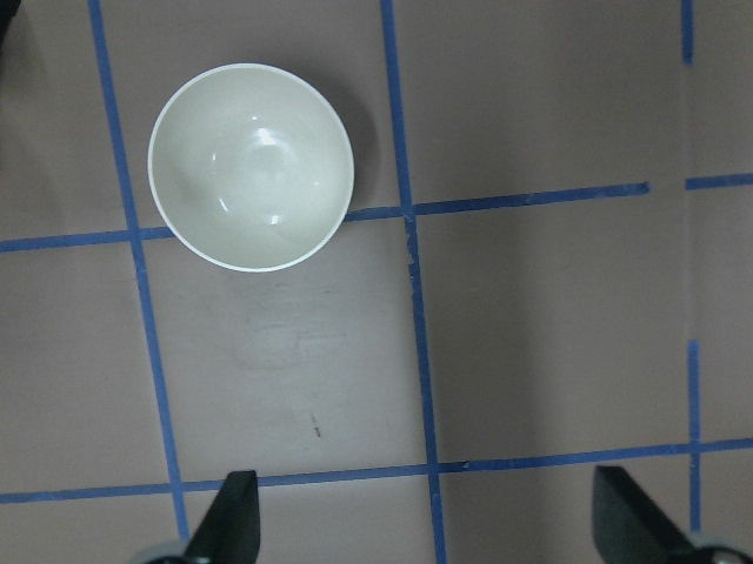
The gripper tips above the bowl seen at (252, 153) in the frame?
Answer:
no
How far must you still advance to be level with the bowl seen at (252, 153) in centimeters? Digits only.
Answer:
28.9
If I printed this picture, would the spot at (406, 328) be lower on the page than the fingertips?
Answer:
no
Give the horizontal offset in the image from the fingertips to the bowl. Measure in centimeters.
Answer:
left 11.4
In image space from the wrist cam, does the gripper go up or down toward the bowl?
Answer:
up
